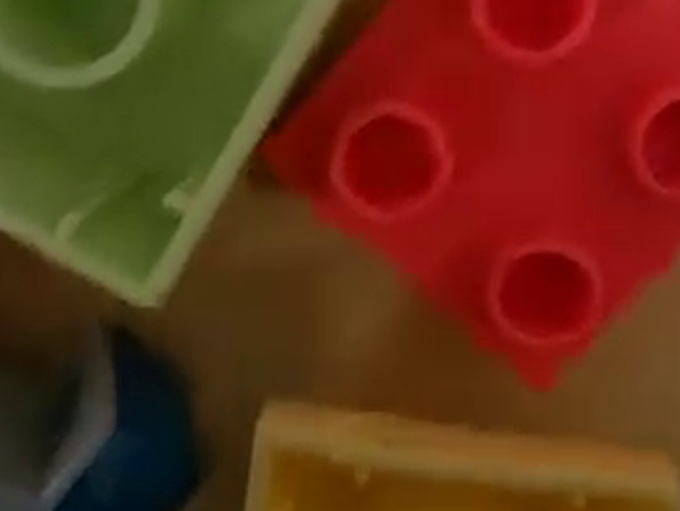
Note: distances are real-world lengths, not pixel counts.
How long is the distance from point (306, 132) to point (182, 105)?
1.1 cm

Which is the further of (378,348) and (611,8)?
(378,348)

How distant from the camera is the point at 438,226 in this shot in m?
0.08

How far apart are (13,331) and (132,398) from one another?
18mm

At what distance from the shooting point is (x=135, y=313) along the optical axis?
97 mm

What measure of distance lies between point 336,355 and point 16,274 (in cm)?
3.1

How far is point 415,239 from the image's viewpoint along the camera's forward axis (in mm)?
80

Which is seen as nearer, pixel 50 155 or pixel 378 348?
pixel 50 155

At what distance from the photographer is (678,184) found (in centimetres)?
7.5

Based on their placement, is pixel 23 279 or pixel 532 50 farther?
pixel 23 279

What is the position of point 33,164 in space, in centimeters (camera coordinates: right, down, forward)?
(-2.2, -0.7, 7.2)

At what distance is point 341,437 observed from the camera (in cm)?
8.0

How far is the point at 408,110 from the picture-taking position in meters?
0.07

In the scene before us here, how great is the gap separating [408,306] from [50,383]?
35mm

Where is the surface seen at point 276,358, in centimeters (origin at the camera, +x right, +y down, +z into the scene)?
(-0.6, 1.0, 9.7)

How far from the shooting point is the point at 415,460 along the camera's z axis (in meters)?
0.08

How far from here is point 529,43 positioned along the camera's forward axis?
73 millimetres

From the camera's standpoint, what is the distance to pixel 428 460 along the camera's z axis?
7.9 centimetres

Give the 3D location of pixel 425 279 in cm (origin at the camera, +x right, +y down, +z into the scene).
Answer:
(0.7, 0.2, 8.1)

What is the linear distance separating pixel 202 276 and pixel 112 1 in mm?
30

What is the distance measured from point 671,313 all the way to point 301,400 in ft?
0.12
